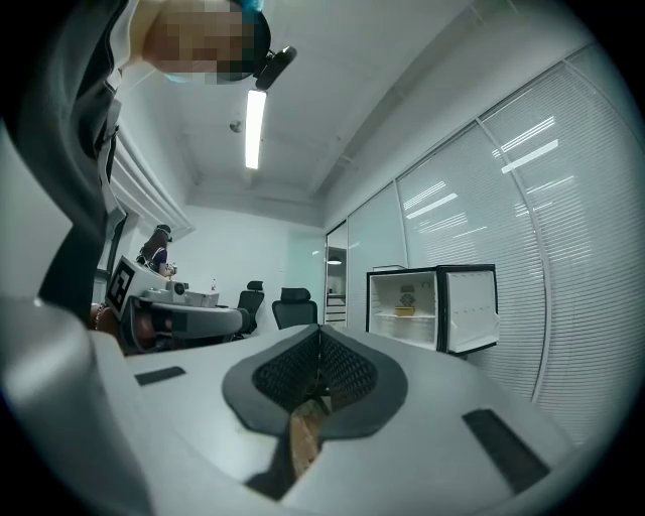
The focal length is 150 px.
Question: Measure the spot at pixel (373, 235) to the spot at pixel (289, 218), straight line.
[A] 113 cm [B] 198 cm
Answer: B

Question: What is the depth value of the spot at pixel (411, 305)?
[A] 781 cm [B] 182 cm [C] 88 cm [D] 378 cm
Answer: C

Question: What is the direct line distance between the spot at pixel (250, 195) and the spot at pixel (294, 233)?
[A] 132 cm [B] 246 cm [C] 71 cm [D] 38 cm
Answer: A

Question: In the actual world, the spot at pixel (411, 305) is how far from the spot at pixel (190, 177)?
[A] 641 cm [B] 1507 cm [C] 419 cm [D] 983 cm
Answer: C

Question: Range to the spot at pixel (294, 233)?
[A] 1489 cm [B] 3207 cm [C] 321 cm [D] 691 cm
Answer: C

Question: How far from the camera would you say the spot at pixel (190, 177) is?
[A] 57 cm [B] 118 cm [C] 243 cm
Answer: C

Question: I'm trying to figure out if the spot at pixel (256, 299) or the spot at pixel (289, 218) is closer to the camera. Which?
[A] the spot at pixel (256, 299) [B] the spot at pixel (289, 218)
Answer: A

